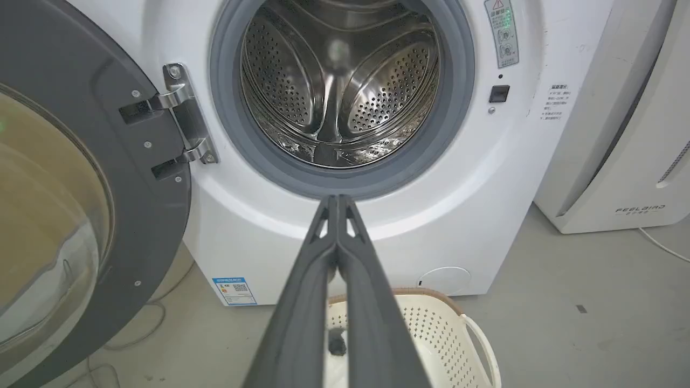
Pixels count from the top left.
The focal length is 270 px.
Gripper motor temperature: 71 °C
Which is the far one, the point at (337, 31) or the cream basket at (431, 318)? The point at (337, 31).
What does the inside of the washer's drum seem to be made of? Shiny metal
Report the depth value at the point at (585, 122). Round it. 61 cm.
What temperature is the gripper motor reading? 71 °C
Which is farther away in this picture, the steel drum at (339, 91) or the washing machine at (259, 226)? The steel drum.
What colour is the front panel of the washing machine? The front panel of the washing machine is white.
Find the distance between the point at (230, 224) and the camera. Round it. 45 cm.
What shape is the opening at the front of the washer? Round
